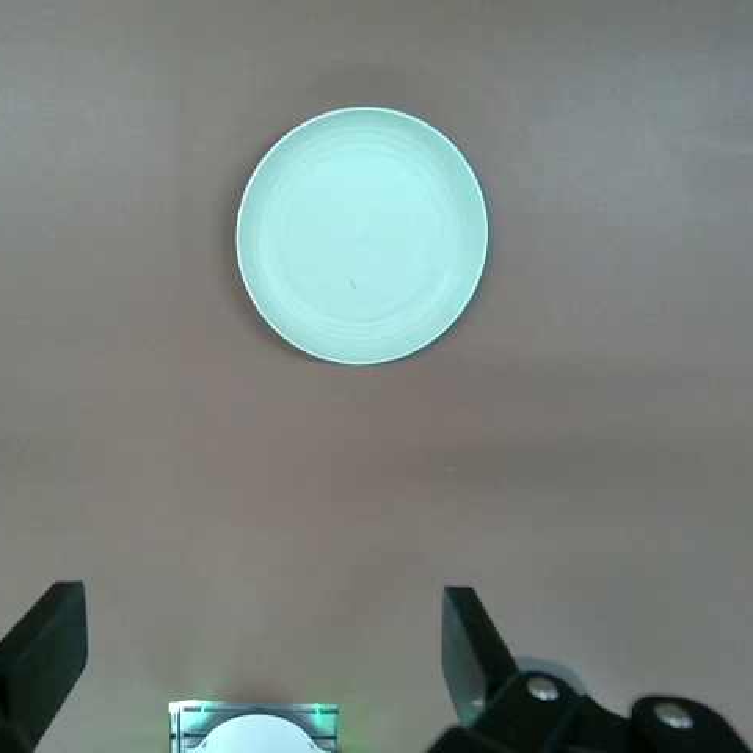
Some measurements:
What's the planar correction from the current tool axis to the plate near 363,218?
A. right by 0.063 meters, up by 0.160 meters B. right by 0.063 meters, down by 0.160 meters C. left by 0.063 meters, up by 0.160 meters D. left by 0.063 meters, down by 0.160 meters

A

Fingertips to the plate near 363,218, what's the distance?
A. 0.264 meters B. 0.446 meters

B

